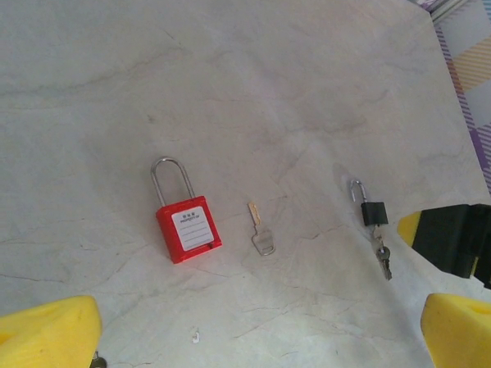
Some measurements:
(1) Counting objects from the left edge of the photo, would the key @ (263, 238) be counted before the red padlock?
Solution: no
(2) After a horizontal mirror of the image, is the key @ (263, 238) found to the right or left of the red padlock?
Solution: left
